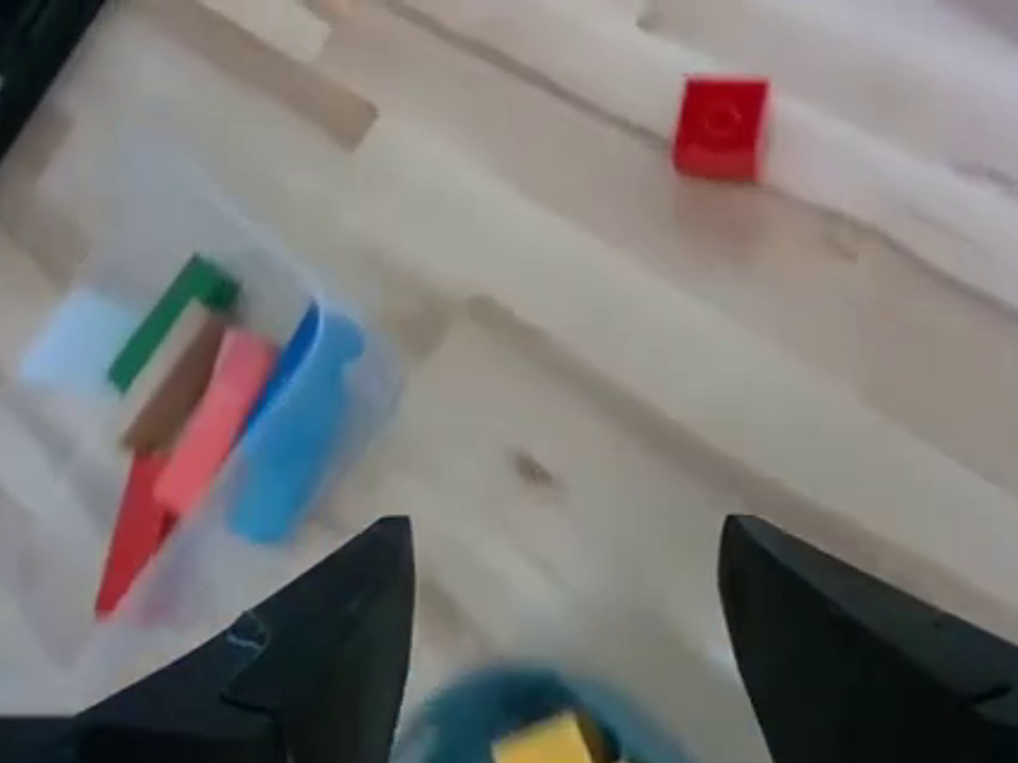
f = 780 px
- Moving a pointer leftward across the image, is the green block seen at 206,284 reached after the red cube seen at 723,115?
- yes
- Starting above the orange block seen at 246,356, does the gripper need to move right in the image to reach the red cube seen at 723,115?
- yes
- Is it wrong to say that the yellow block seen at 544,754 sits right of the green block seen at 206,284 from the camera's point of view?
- no
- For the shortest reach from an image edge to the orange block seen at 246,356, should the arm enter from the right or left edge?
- left
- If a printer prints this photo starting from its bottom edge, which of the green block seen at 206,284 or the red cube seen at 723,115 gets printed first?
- the green block
